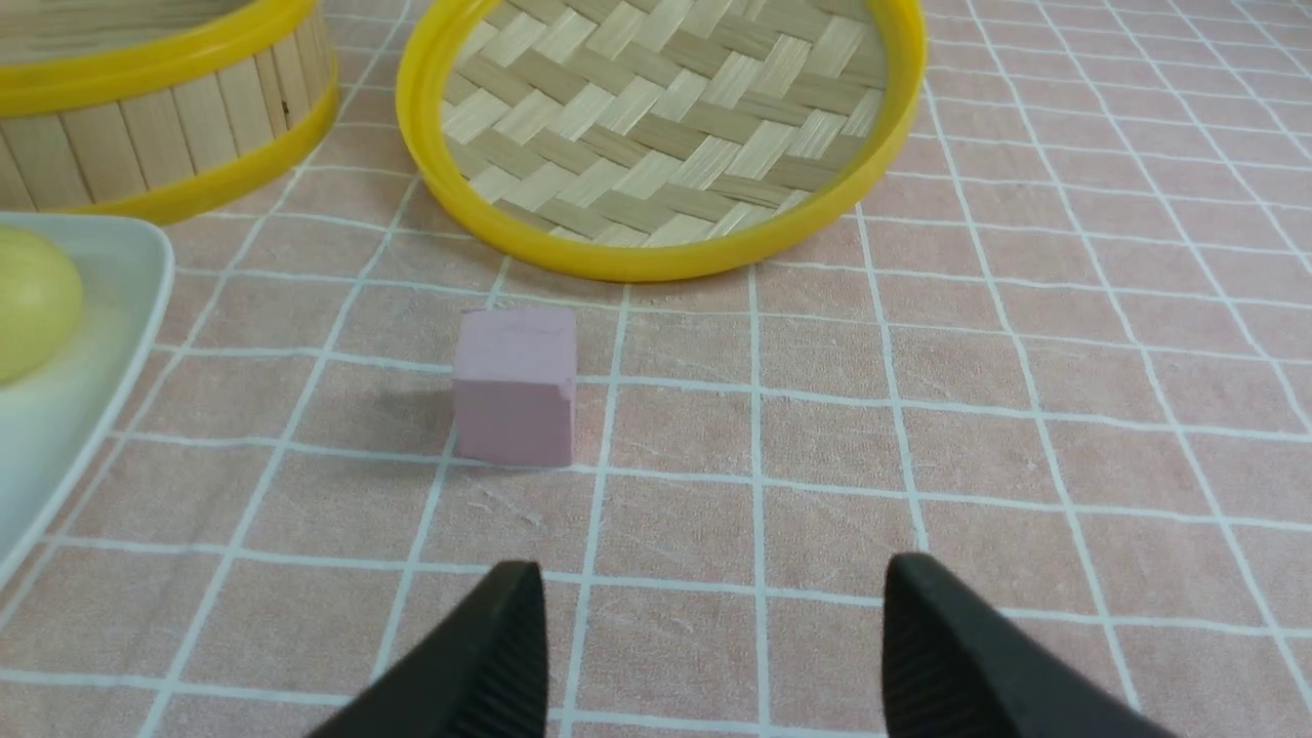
Q1. Estimate how far from the lens the pink cube is.
A1. ~10.8 in

Q2. Next: overall length of the pink cube.
A2. ~1.9 in

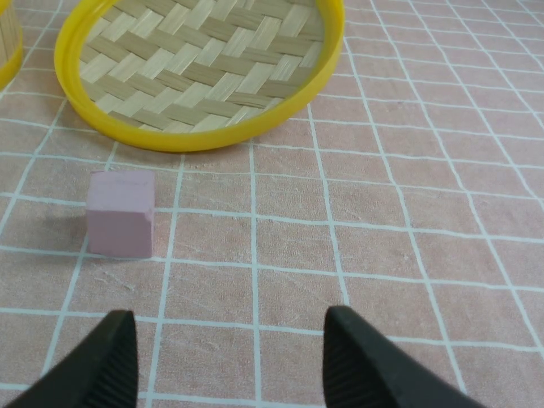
Q3. Estimate how far from the lens the pink cube is.
A3. ~10.7 in

